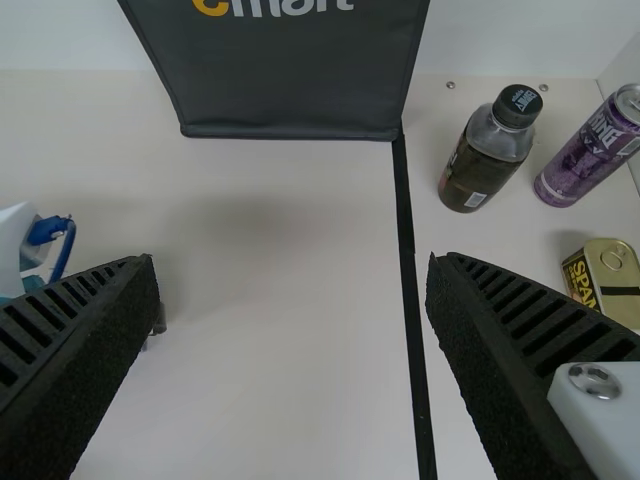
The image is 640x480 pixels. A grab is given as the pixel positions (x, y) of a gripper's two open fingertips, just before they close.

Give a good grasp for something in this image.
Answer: [[466, 101], [554, 134]]

